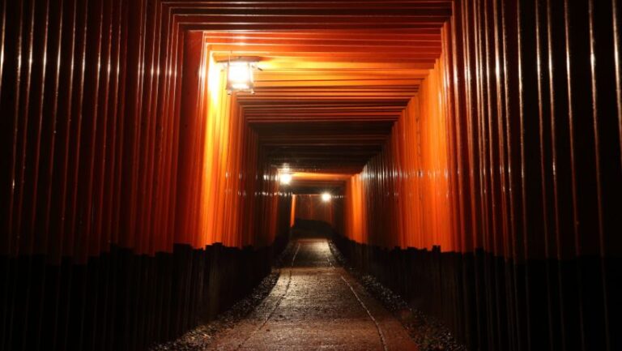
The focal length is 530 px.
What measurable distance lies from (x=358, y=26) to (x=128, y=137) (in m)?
3.40

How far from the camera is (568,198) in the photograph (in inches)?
147

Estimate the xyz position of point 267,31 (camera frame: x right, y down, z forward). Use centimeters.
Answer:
(-60, -199, 734)

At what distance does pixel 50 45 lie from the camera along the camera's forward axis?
4.48 m

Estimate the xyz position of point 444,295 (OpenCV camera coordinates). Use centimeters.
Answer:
(197, 177, 782)

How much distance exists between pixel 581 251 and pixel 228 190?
25.2 ft

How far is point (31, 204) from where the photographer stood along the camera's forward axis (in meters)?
4.23

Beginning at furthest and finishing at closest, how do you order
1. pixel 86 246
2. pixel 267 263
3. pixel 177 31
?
pixel 267 263
pixel 177 31
pixel 86 246

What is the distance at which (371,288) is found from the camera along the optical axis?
14805 millimetres

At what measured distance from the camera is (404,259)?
38.1 feet

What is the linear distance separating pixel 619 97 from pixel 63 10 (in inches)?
172

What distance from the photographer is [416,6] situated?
6.63 metres

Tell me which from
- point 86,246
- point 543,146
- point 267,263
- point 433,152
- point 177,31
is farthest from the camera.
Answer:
point 267,263

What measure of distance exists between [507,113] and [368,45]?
3824mm

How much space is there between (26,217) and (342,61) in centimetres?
573

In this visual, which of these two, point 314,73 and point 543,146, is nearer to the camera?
point 543,146

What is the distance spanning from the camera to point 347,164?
20.0m

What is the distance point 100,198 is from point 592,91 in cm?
416

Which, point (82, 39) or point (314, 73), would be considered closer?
point (82, 39)

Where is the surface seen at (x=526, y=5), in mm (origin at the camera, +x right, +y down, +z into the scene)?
(1668, -1319, 4113)

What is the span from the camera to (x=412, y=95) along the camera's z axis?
421 inches

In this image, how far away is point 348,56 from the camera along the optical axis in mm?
8555

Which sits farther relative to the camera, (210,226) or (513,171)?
(210,226)
